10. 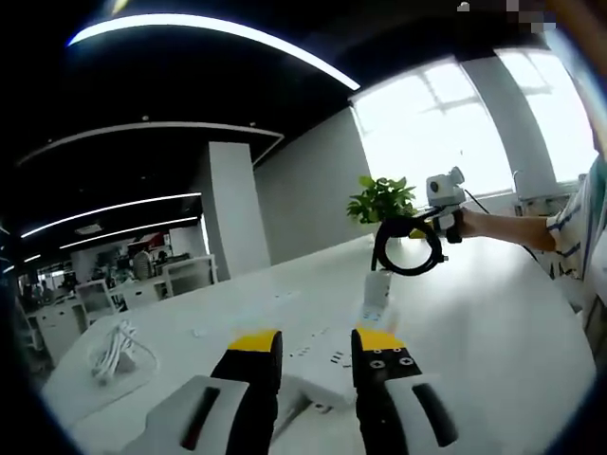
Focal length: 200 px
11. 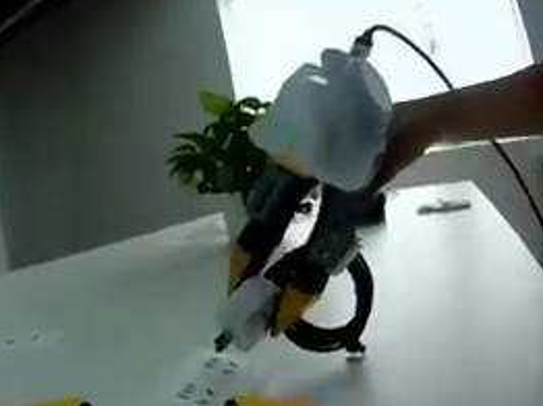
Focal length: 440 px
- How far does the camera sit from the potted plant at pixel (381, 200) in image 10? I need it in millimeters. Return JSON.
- {"value_mm": 877}
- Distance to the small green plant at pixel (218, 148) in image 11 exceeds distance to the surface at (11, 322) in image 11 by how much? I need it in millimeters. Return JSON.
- {"value_mm": 467}
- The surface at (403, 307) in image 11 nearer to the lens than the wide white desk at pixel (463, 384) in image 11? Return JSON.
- {"value": false}
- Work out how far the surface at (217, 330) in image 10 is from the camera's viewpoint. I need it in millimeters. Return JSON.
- {"value_mm": 320}
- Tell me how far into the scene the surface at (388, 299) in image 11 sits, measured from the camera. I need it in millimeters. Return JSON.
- {"value_mm": 497}
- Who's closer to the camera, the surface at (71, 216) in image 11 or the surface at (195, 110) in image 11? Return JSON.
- {"value": "surface at (195, 110) in image 11"}
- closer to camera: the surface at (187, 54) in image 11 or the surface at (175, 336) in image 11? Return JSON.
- {"value": "surface at (175, 336) in image 11"}
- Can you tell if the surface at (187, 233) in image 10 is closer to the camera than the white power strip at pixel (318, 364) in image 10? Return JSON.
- {"value": false}
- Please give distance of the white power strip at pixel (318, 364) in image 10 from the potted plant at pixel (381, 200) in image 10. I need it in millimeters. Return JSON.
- {"value_mm": 821}
